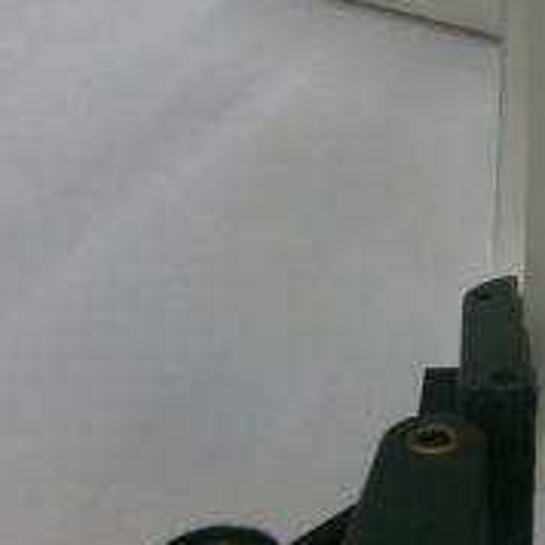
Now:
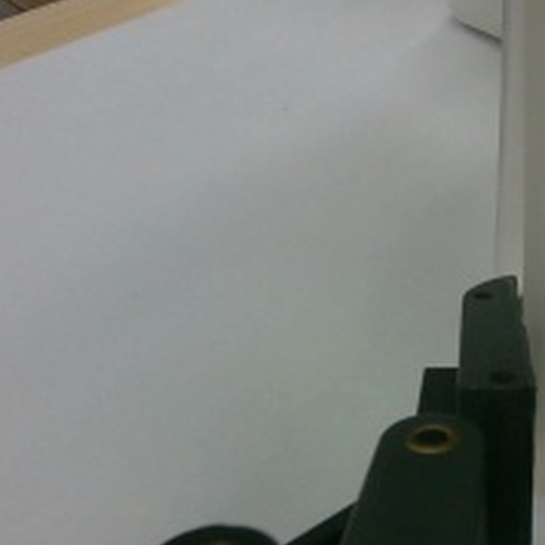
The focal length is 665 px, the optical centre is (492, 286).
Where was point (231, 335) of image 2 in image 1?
[86, 308]
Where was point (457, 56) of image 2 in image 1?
[263, 7]
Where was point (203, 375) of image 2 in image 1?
[65, 351]
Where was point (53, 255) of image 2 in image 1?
out of view
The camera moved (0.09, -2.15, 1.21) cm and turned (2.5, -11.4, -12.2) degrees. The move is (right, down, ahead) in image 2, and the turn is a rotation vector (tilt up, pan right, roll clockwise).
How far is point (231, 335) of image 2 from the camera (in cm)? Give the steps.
Match in image 1: (86, 308)
Lens distortion: small
Corrected for the turn = (86, 308) rotated by (-2.5, 11.4, 12.2) degrees = (250, 268)
Shift in y = 268 − 335 = -67 px
Pixels from centre = 268 − 286 = -18 px
Depth = (focal length × move down − pixels from centre × move ahead) / shift = (665 × (-2.15) − (-18) × 1.21) / (-67) = (-1429.75 − (-21.78)) / (-67) = -1407.97 / (-67) = 21.0 cm
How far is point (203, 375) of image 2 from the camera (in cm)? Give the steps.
Match in image 1: (65, 351)
Lens distortion: small
Corrected for the turn = (65, 351) rotated by (-2.5, 11.4, 12.2) degrees = (225, 303)
Shift in y = 303 − 375 = -72 px
Pixels from centre = 303 − 286 = 17 px
Depth = (focal length × move down − pixels from centre × move ahead) / shift = (665 × (-2.15) − 17 × 1.21) / (-72) = (-1429.75 − 20.57) / (-72) = -1450.32 / (-72) = 20.1 cm
